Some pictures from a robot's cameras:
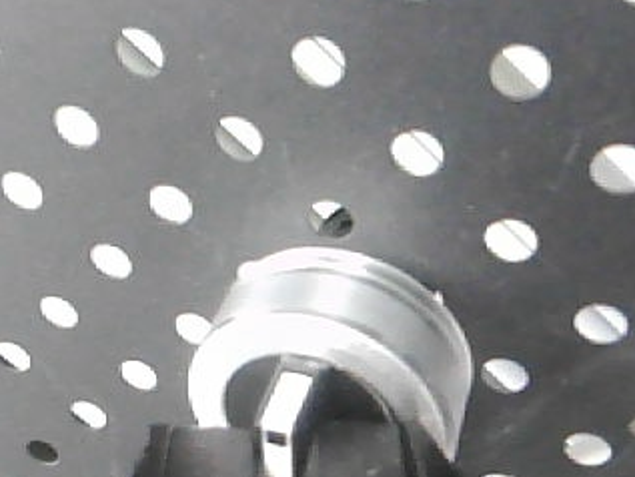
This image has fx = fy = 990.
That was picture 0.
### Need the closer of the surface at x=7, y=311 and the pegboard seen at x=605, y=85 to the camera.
The pegboard seen at x=605, y=85.

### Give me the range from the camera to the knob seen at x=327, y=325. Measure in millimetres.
127mm.

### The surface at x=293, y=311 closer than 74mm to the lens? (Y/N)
N.

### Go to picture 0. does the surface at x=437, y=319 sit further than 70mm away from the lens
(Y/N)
Y.

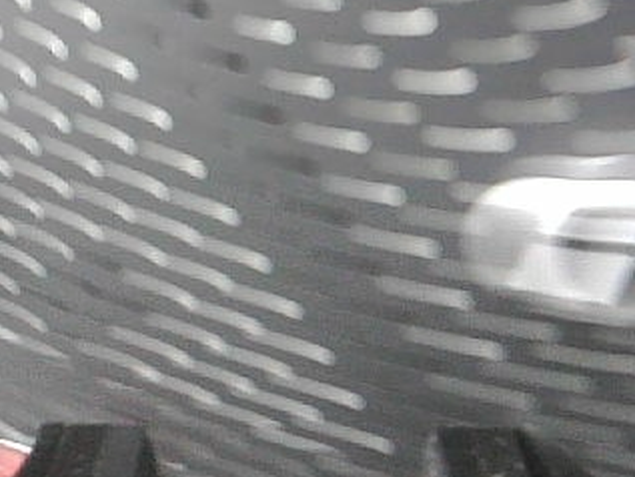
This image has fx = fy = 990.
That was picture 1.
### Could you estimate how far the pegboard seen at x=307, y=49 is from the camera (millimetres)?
239mm.

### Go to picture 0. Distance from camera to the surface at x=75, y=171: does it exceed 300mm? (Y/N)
N.

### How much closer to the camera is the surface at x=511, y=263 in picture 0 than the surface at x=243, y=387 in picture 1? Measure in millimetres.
181mm.

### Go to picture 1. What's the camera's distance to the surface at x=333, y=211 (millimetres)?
265mm.

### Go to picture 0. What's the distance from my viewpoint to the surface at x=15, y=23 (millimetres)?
140mm.

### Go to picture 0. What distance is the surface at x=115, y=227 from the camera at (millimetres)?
157mm.

